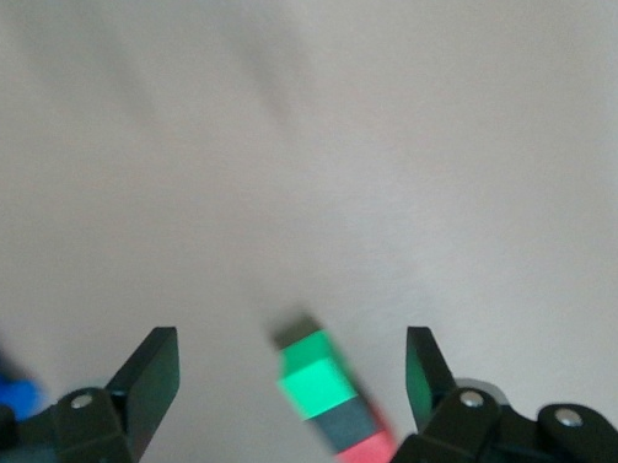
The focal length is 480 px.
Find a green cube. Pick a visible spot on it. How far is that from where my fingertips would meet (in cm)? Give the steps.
Where the fingertips would meet: at (292, 364), depth ≈ 16.4 cm
Green cube: at (316, 382), depth ≈ 30.6 cm
Forward = object depth − fingertip depth = 30.6 − 16.4 = 14.2 cm
Right of the fingertips ≈ 0.7 cm
Down from the fingertips ≈ 6.6 cm
Distance = √(forward² + right² + down²) = √(14.2² + 0.7² + 6.6²) = 15.7 cm
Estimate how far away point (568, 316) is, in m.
0.339
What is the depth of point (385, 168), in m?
0.312
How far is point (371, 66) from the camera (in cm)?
29.5
